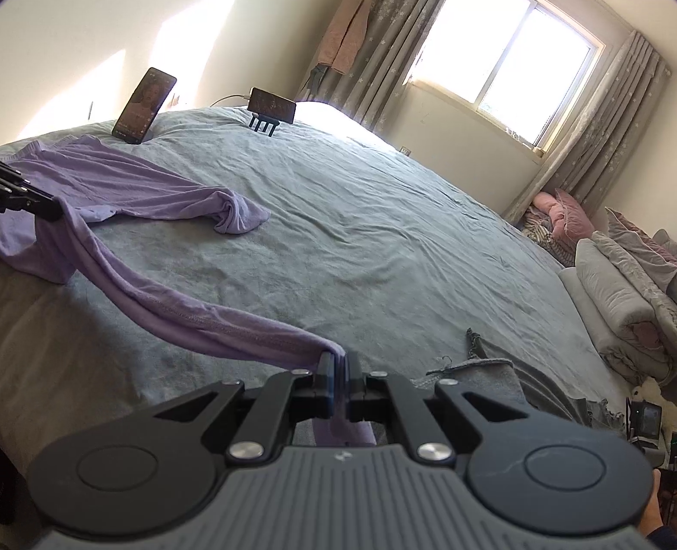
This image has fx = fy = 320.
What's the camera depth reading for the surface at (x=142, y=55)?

Approx. 95 cm

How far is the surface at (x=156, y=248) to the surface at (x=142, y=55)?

Approx. 126 cm

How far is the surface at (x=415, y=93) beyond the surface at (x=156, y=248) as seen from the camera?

Approx. 187 cm

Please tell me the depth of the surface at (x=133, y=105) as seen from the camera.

Approx. 49 cm

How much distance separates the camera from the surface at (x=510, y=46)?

Approx. 185 cm

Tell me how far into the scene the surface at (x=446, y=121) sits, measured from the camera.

Approx. 227 cm

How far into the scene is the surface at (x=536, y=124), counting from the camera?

Approx. 215 cm

